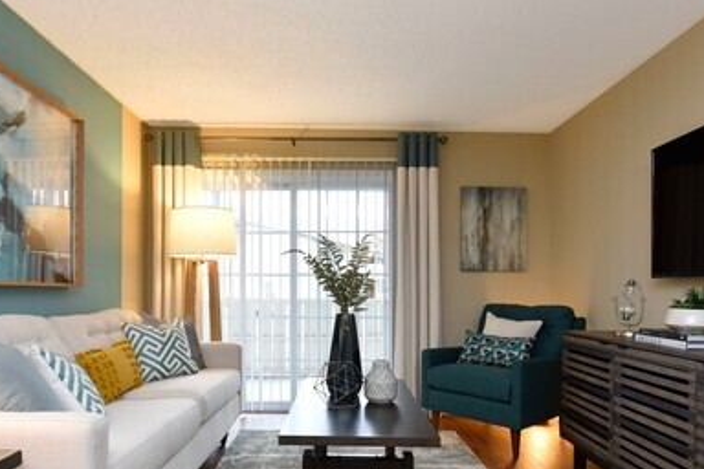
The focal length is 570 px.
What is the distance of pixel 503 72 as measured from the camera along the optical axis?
3732mm

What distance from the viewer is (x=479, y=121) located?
482 centimetres

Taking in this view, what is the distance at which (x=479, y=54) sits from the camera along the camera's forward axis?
345 cm

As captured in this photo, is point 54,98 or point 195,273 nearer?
point 54,98

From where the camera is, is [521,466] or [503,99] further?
[503,99]

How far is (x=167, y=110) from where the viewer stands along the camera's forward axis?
4.53 m

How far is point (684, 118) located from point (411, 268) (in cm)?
232

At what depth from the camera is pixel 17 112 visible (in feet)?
9.69

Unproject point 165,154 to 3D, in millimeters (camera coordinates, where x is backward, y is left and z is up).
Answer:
(-4825, 1552, 652)

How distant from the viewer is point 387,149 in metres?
5.06

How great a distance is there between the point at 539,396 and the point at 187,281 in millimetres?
2853

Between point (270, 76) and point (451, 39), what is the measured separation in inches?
46.9

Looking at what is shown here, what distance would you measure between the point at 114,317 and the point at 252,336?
1.47m

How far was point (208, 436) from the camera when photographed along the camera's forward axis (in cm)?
301

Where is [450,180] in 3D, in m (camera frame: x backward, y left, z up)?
(-5.07, -0.86, 0.46)

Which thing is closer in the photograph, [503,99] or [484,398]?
[484,398]

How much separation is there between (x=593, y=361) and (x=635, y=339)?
338mm

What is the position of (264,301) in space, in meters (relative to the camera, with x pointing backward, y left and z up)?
(-4.92, 0.76, -0.59)

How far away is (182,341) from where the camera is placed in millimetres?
3572

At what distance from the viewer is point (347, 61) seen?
3.55m

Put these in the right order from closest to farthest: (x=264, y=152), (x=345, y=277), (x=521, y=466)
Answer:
(x=345, y=277) < (x=521, y=466) < (x=264, y=152)

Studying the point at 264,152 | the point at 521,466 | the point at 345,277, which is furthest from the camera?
the point at 264,152

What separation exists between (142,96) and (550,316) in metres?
3.33
